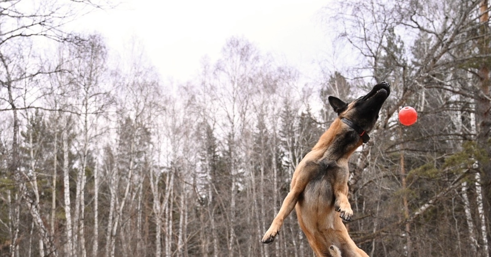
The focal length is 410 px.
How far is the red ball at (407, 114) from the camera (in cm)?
439.8
